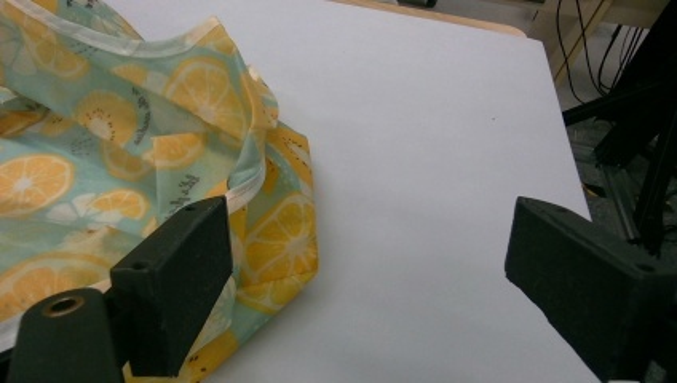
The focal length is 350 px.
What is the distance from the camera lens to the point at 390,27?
364mm

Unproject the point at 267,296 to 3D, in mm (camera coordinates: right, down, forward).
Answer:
(-30, 44, 146)

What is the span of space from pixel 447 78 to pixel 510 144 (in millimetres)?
88

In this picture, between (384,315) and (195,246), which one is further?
(384,315)

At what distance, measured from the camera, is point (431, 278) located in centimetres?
17.9

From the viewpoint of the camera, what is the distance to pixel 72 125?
0.712 feet

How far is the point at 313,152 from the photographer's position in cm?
23.3

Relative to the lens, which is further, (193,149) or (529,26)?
(529,26)

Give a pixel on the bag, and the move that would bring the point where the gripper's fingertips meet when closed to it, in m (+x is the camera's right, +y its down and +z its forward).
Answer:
[120,160], offset (-0.138, -0.025, 0.093)

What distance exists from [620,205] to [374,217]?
1232 millimetres

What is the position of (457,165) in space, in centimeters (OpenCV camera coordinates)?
(8.0, -1.7, 23.3)

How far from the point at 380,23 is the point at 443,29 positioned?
0.067 metres

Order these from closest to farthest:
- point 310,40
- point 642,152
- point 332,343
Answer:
point 332,343, point 310,40, point 642,152

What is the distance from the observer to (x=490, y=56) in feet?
1.105

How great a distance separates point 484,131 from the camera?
25.9cm

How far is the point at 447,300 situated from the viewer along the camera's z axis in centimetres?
17.2

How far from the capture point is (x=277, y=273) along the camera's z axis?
0.149 metres
